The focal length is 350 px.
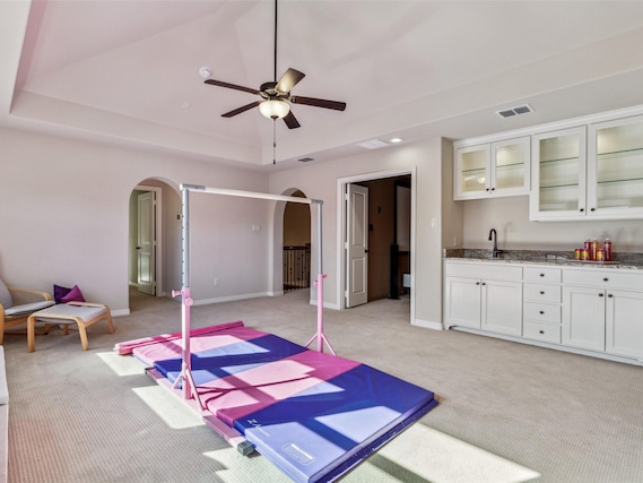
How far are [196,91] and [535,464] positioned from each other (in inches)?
198

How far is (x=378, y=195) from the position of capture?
6818mm

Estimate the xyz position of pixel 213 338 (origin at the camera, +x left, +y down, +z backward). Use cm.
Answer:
(120, 107, -382)

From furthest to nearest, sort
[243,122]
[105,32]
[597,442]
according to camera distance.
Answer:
1. [243,122]
2. [105,32]
3. [597,442]

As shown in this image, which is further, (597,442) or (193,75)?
(193,75)

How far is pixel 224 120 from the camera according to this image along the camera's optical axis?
5.27 m

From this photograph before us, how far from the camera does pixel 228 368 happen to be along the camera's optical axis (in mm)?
2965

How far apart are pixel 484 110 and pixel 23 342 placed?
551 cm

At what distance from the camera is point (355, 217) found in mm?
5997

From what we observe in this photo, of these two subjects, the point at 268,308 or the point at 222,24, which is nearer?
the point at 222,24

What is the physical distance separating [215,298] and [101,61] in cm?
392

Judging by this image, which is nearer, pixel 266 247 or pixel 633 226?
pixel 633 226

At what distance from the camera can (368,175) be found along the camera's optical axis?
17.7 feet

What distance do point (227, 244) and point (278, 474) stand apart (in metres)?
5.06

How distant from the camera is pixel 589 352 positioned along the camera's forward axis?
3.67 metres

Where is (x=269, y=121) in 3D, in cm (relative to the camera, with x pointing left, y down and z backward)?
(82, -188, -547)

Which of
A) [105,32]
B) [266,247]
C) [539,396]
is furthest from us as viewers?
[266,247]

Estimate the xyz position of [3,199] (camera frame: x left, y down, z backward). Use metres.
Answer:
(3.90, -0.51, -4.14)

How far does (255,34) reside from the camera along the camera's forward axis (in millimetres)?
4102

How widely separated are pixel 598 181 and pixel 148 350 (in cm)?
489

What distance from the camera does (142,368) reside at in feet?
10.0

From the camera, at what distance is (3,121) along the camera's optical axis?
3922mm

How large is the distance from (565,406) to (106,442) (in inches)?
118
